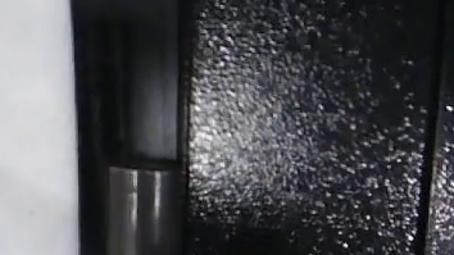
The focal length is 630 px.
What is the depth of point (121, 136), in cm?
14.8
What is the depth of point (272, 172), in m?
0.15
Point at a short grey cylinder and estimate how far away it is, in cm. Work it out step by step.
Location: (141, 236)
Opposite edges: (107, 239), (180, 239)
Span in the image = 180 - 107 = 73 px
Actual span: about 1.7 cm
Distance from the camera = focal length * actual span / span in the image = 630 * 1.7 / 73 = 14.7 cm
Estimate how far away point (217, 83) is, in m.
0.15
